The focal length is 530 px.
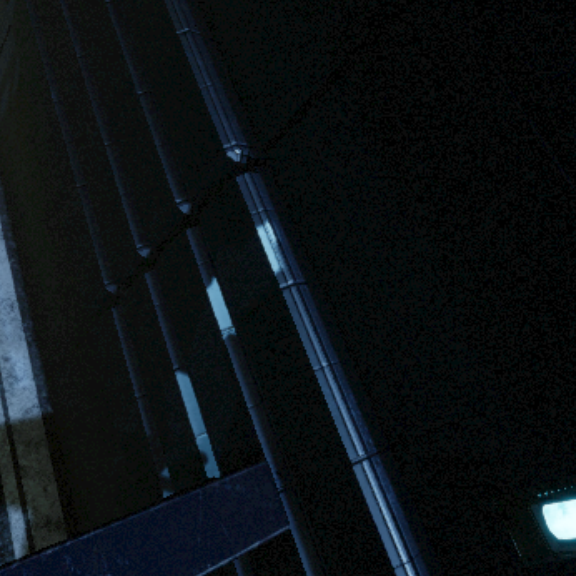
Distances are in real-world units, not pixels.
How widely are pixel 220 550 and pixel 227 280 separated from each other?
2.24 meters

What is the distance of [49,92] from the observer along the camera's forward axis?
7769 millimetres

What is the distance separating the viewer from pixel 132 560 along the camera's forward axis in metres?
3.77

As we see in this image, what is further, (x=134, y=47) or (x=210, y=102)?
(x=134, y=47)

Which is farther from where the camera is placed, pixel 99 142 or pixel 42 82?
pixel 42 82

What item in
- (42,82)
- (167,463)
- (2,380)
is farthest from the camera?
(2,380)

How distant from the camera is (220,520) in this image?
14.1ft

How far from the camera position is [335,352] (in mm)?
4525

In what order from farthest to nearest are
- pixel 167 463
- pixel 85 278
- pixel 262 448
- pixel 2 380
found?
pixel 2 380 > pixel 85 278 > pixel 167 463 > pixel 262 448

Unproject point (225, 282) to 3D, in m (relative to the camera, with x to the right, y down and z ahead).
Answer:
(-0.60, -0.07, 5.12)

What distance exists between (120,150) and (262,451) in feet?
12.8

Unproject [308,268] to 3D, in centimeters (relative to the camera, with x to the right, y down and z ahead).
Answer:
(18, -19, 482)

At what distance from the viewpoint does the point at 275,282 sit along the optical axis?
15.2 feet

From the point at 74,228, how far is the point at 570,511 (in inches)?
260

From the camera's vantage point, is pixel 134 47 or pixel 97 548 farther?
pixel 134 47

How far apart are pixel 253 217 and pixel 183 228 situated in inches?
55.3

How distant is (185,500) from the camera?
4.19 metres

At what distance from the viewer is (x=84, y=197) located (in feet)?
23.6

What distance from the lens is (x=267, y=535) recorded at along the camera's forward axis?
448 centimetres

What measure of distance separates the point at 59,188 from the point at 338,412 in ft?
18.3

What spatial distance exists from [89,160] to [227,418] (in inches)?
157

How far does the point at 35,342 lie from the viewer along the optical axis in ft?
29.8

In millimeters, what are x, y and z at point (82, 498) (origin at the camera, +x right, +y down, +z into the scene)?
(-3009, 3037, 8093)
